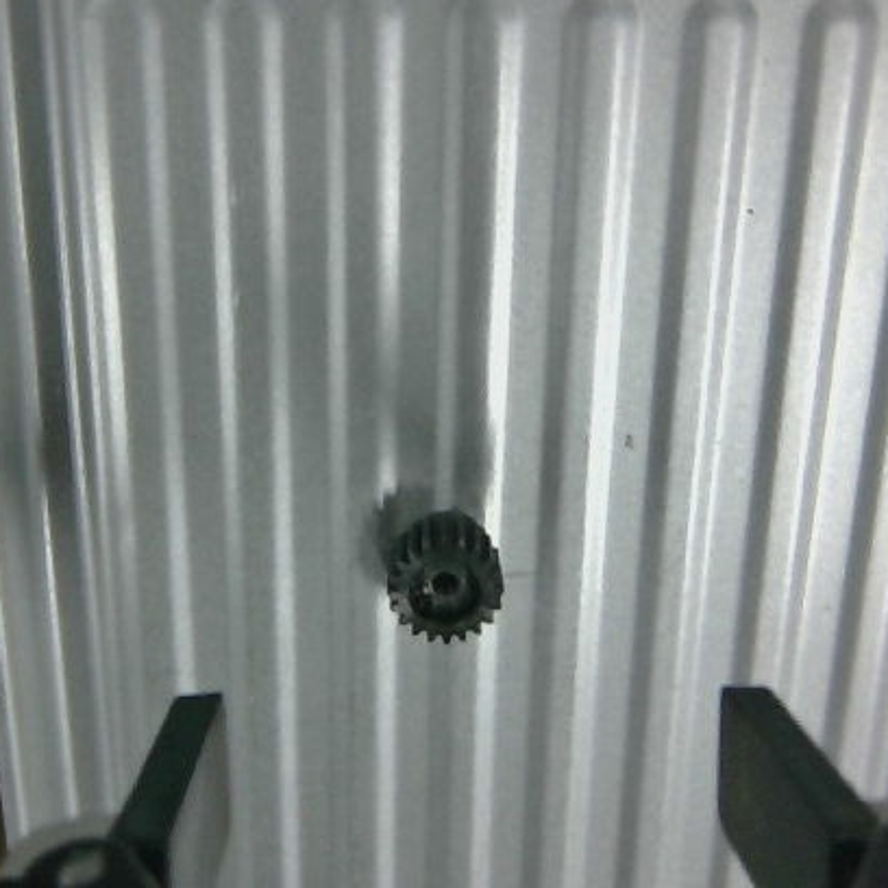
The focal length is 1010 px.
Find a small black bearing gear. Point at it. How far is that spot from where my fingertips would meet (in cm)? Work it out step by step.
Where the fingertips would meet: pixel (468, 730), depth ≈ 16.0 cm
Small black bearing gear: pixel (445, 562), depth ≈ 18.5 cm
Forward = object depth − fingertip depth = 18.5 − 16.0 = 2.5 cm
Right of the fingertips ≈ -0.2 cm
Down from the fingertips ≈ -2.2 cm
Distance = √(forward² + right² + down²) = √(2.5² + (-0.2)² + (-2.2)²) = 3.3 cm
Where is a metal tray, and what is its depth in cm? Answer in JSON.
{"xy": [614, 203], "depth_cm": 17.9}
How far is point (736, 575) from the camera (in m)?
0.20
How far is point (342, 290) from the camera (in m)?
0.18
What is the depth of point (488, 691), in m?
0.20
